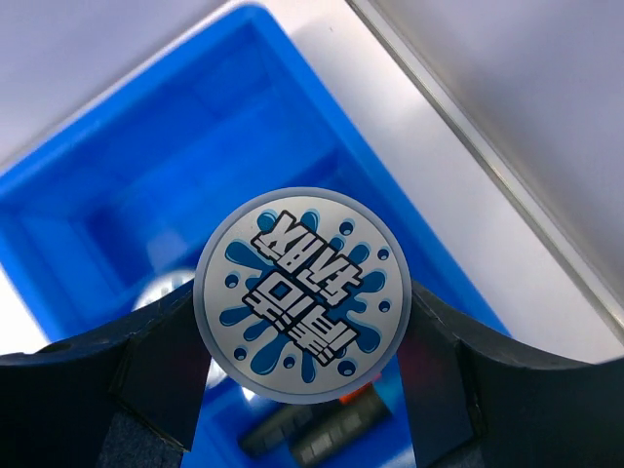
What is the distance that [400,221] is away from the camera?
20.3 cm

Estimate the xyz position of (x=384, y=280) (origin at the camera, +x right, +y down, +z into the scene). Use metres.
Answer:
(0.018, 0.014, 0.110)

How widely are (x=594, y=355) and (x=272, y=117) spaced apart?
0.291 meters

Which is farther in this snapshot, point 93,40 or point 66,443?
point 93,40

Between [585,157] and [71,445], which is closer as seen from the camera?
[71,445]

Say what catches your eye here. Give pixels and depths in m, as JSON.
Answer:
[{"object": "bright blue tray", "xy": [196, 127], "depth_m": 0.272}, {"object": "round blue-white tub", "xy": [304, 292], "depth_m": 0.109}]

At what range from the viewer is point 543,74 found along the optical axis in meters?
0.233

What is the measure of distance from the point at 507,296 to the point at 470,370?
0.236 meters

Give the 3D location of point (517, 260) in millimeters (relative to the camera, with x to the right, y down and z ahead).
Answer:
(144, 22, 279)

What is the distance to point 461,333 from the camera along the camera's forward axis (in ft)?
0.278

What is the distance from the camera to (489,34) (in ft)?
0.819

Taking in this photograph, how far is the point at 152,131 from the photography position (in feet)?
0.798

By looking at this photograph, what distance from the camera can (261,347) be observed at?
0.355 ft

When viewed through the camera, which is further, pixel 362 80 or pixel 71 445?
pixel 362 80

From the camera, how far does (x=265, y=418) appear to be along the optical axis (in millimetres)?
256

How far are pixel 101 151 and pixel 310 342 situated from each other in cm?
19.3

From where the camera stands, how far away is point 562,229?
28.6 cm

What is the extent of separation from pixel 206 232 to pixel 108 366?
22.1 centimetres
